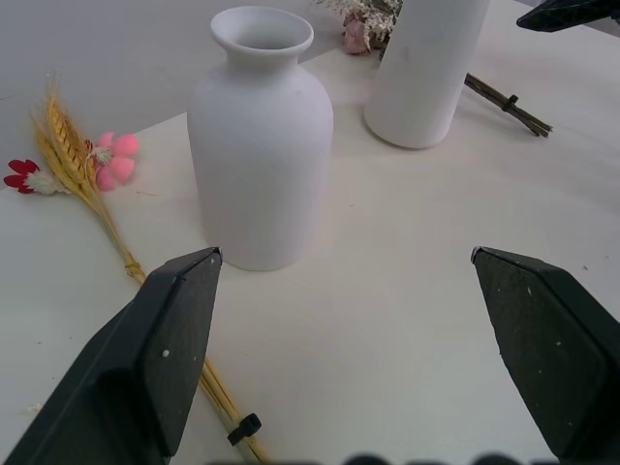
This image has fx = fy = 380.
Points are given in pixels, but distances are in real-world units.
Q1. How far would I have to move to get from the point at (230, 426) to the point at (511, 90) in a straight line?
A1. 0.453 m.

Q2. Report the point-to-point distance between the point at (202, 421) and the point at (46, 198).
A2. 0.197 m.

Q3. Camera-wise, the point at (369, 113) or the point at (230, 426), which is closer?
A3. The point at (230, 426).

